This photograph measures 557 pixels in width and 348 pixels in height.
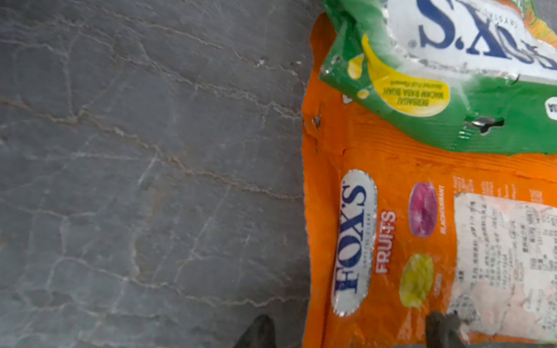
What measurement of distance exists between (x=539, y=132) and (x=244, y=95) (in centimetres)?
11.9

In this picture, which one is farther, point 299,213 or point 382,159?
point 299,213

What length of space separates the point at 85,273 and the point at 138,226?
0.017 metres

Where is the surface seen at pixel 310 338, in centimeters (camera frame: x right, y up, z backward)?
(1.1, -4.7, -9.6)

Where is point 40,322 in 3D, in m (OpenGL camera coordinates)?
(-0.062, -0.037, -0.103)

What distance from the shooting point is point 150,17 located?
123 millimetres

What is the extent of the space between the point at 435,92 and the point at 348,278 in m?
0.063

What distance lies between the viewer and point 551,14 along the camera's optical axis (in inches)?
6.98

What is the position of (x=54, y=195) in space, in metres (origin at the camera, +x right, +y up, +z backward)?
(-0.064, -0.006, -0.109)

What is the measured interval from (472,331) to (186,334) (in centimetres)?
9.5

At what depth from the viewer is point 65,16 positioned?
0.387 feet

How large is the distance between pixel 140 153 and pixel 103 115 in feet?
0.052

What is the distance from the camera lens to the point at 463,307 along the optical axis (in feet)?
0.309

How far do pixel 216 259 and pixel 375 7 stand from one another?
0.306 feet

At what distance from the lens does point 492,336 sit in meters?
0.098

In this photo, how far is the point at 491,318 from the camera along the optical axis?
93 mm

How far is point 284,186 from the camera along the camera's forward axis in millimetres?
122

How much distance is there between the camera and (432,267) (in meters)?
0.094

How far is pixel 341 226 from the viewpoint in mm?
98
